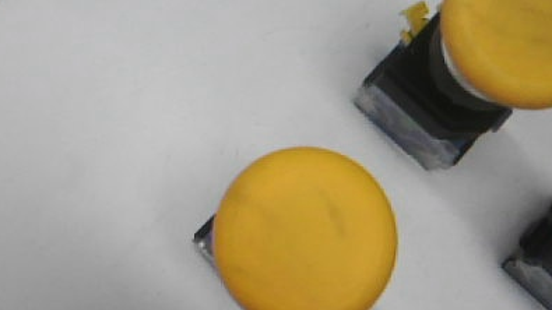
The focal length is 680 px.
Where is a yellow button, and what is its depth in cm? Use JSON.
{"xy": [305, 231], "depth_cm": 13.8}
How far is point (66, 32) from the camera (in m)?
0.212
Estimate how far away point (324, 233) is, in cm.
13.9
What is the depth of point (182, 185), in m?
0.211
